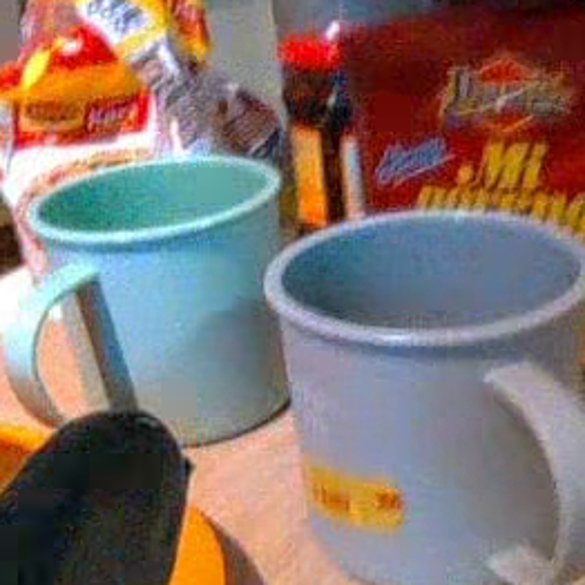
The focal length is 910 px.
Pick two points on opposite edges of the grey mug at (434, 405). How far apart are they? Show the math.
True size: about 7.4 cm
Edge pixels: (293, 413), (583, 397)
Size in pixels = sqrt((583 - 293)^2 + (413 - 397)^2) = 290 px
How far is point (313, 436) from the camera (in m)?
0.231
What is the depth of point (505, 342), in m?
0.204
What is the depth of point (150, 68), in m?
0.394
